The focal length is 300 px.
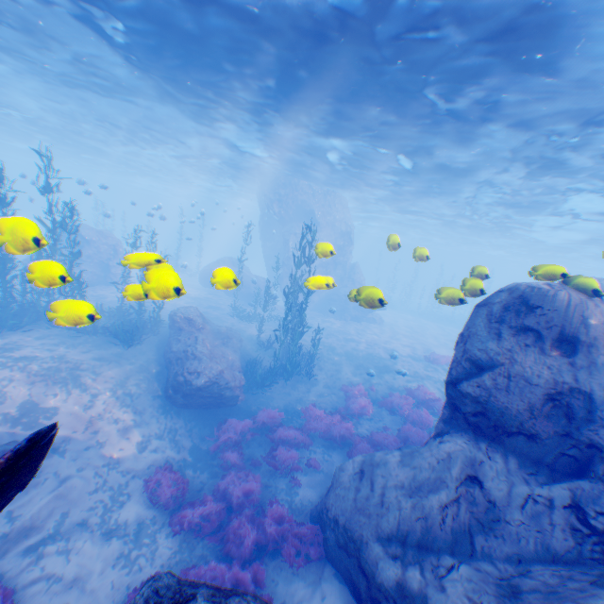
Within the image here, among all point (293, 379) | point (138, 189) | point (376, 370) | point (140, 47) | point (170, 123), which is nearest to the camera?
point (140, 47)

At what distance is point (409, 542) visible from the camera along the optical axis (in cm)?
616

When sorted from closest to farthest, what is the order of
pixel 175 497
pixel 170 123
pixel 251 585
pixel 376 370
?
pixel 251 585, pixel 175 497, pixel 376 370, pixel 170 123

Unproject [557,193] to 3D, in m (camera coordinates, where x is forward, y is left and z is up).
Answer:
(19.17, -16.21, 6.86)

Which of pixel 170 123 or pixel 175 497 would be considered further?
pixel 170 123

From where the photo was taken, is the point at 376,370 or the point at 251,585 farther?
the point at 376,370

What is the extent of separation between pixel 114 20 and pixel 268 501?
17631mm

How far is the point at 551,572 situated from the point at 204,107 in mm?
21406

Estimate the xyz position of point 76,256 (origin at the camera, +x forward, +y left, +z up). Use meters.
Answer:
(14.70, 10.95, 2.23)

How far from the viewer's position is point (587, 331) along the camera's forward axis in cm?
649

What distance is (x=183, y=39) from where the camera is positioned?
36.2 feet

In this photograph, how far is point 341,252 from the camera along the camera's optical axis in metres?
32.8

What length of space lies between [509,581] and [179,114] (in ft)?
78.2

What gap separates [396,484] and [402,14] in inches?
471

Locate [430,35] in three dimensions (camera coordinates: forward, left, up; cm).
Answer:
(856, -365, 756)

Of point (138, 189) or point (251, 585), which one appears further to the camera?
point (138, 189)

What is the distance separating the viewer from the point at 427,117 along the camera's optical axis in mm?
13070

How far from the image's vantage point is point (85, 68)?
15.0 m

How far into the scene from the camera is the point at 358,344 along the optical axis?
23.0 metres

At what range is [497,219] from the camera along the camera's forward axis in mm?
29484

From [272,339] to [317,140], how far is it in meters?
12.7

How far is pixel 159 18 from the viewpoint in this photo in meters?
10.2

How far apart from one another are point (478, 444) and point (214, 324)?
14373 millimetres
